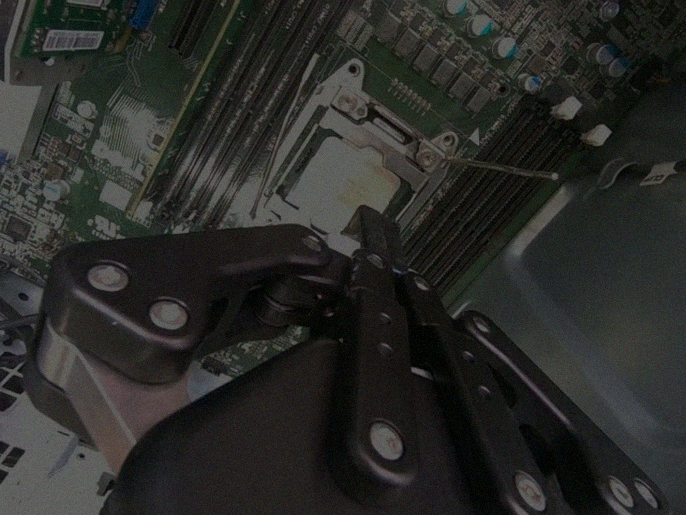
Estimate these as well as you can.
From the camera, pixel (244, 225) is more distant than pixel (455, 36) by 3.6 cm.
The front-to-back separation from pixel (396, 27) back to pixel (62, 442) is 6.3 cm.
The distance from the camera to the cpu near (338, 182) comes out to 20.7 cm.
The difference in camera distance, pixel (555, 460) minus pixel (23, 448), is -13.7 cm.
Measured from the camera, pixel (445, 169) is 21.3 cm away.
